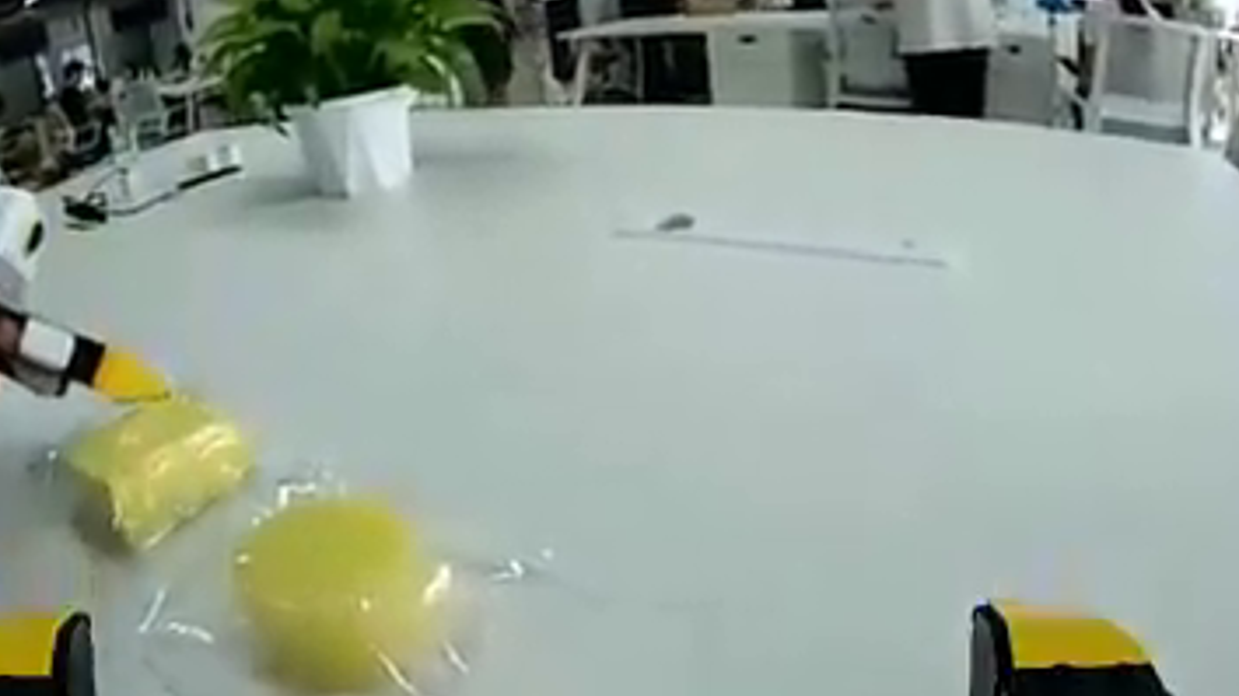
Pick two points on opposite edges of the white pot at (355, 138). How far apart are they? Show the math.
Physical span ≈ 13.4 cm
Edge pixels: (306, 156), (409, 134)
Span in the image = √((409 - 306)² + (156 - 134)²) = 105 px
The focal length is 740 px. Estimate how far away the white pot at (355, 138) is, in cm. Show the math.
Depth = focal length × physical span / span in the image = 740 × 13.4 / 105 = 94.4 cm
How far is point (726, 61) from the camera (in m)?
3.079
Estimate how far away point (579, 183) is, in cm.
83.0
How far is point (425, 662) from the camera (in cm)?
23.9
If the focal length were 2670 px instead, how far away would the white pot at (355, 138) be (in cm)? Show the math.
Depth = focal length × physical span / span in the image = 2670 × 13.4 / 105 = 340.7 cm
